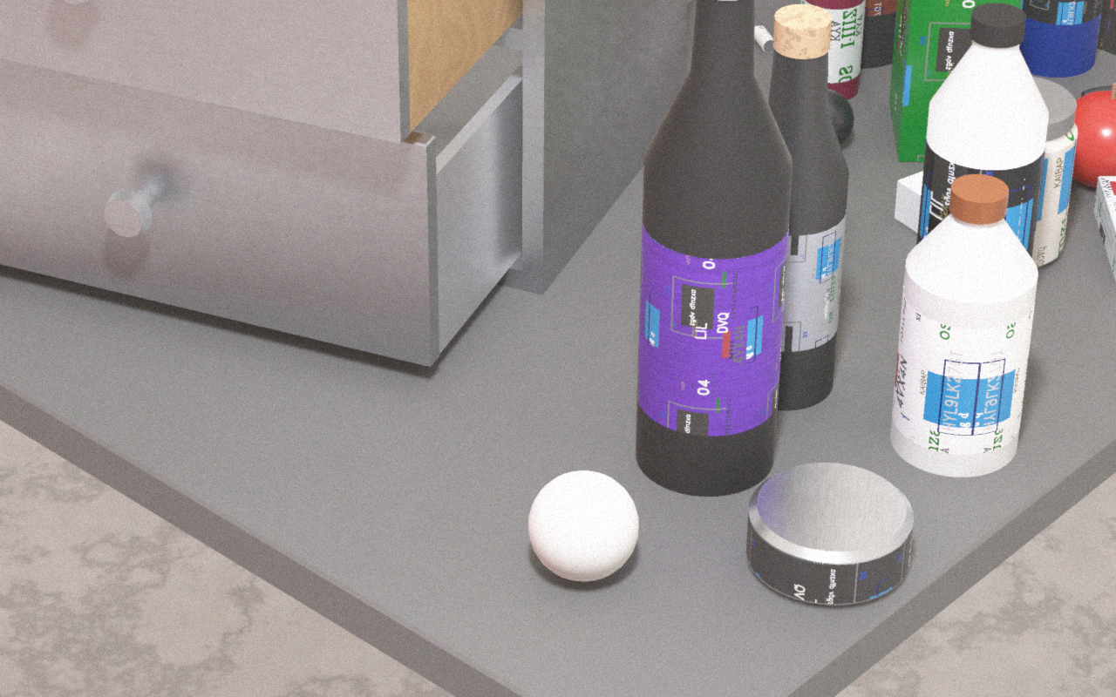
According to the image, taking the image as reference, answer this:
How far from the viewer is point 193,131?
157.0 cm

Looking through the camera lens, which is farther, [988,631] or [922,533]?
[988,631]

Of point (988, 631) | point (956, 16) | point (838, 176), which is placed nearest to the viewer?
point (838, 176)

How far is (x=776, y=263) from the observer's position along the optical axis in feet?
4.77

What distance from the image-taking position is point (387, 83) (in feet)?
4.80

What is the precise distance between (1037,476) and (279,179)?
17.58 inches

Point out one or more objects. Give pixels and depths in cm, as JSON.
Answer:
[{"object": "can", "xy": [829, 534], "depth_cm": 143.3}]

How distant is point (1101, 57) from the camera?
1.95m

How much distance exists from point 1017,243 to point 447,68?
318 mm

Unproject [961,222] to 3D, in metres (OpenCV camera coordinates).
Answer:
(0.211, -0.066, 1.476)

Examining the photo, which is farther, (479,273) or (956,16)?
(956,16)

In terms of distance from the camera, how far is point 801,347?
5.128 feet

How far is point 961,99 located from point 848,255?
0.590 feet

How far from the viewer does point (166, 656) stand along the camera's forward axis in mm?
2586

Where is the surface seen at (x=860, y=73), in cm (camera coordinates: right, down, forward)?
(20.6, -18.7, 192.3)

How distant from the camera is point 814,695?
1.41m

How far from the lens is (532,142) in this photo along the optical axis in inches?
64.19

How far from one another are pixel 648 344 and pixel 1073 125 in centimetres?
35.1
